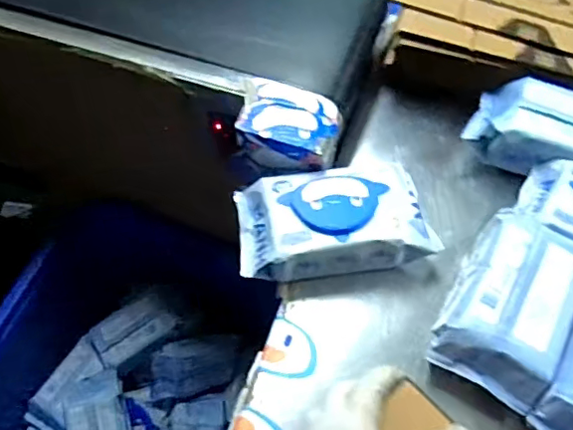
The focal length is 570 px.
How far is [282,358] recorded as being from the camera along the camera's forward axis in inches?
24.38

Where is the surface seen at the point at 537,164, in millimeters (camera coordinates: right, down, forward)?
(308, -62, 695)

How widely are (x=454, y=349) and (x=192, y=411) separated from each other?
702mm

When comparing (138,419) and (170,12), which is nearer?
(170,12)

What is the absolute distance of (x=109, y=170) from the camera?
4.244 ft

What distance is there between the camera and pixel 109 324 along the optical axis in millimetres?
1147

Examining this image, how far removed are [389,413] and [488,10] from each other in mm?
579

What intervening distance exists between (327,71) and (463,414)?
1.583 ft

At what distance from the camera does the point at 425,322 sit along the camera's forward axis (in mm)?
643

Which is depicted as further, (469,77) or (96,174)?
(96,174)

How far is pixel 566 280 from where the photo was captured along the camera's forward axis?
586 mm

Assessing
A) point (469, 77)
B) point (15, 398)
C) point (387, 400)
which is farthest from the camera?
point (15, 398)

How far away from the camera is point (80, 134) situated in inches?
50.01

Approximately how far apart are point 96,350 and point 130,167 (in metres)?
0.419

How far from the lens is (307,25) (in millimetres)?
788

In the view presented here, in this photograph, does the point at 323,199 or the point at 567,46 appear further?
the point at 567,46

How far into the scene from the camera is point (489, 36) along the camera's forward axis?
73.8 cm

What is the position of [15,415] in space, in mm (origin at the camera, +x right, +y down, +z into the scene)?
(-537, 397, 1123)

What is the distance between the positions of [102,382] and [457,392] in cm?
71.6

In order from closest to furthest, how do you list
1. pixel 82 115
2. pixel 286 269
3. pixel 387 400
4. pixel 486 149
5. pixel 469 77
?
pixel 387 400
pixel 286 269
pixel 486 149
pixel 469 77
pixel 82 115

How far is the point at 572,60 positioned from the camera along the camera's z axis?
0.724 m

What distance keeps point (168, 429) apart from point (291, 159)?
28.55 inches

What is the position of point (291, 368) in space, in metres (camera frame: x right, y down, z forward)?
(0.006, 0.166, 0.614)
